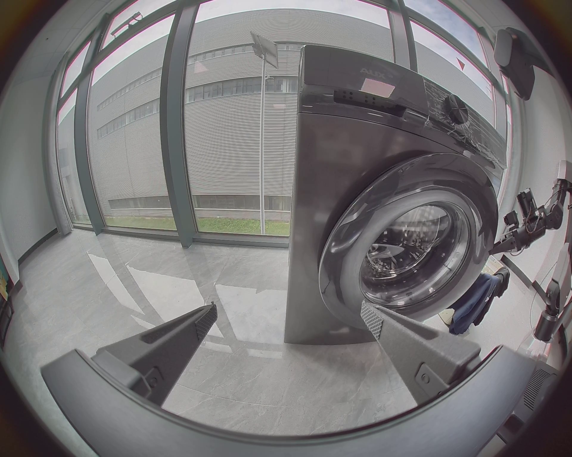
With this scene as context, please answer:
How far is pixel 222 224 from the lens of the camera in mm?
1152

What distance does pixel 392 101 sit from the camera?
0.162 meters

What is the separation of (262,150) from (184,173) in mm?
586

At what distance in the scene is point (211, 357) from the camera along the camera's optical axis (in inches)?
17.67

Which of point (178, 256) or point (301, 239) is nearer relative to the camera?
point (301, 239)

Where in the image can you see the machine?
[370,179]

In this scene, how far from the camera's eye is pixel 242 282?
82.3 cm

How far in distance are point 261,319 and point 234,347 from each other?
0.566 feet

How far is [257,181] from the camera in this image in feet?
3.252

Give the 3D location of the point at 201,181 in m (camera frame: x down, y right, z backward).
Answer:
(-0.331, -0.598, -1.001)

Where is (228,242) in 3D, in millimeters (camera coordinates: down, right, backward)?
(110, -437, -1141)

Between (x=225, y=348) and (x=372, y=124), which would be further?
(x=225, y=348)

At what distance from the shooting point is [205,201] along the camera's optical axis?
1069mm

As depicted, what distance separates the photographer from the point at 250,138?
2.840 feet

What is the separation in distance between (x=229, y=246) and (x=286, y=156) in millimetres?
756

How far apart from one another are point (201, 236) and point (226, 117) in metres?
0.889

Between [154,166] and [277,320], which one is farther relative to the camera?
[154,166]

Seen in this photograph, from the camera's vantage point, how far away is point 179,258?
965 millimetres
